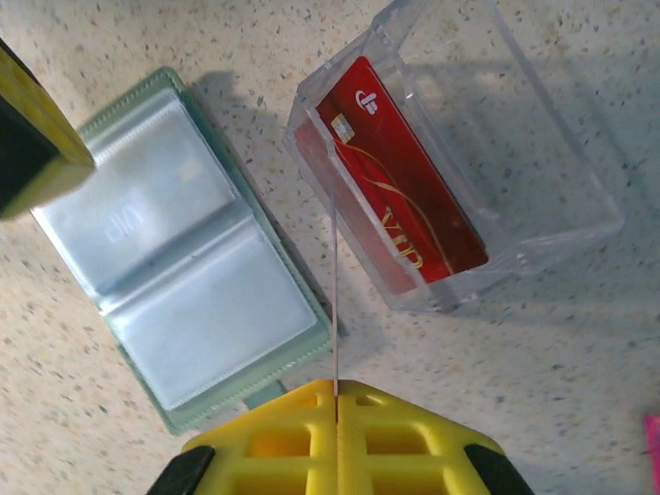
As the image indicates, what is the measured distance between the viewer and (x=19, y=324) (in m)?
0.22

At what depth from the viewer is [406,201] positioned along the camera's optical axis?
153 mm

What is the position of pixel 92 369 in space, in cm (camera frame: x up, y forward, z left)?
(-6.4, 21.7, 13.0)

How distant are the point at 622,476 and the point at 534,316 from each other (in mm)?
93

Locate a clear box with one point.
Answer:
[537, 196]

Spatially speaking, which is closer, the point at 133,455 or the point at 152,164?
the point at 152,164

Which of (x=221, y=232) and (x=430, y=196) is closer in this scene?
(x=430, y=196)

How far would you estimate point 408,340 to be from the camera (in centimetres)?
20.1

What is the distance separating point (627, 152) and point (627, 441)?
0.461 feet

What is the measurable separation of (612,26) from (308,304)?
188 millimetres

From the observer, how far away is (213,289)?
0.20 meters

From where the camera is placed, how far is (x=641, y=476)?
0.20 m

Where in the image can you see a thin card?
(335, 299)

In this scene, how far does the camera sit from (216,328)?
201mm

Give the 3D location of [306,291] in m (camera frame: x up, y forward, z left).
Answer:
(-0.019, 0.198, 0.012)

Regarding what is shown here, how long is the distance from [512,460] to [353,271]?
0.12 m

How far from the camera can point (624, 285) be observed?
0.623 ft

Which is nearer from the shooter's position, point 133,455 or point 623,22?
point 623,22

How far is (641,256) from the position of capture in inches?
7.40

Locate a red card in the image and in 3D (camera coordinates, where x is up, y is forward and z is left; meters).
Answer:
(397, 186), at (0.025, 0.153, -0.025)
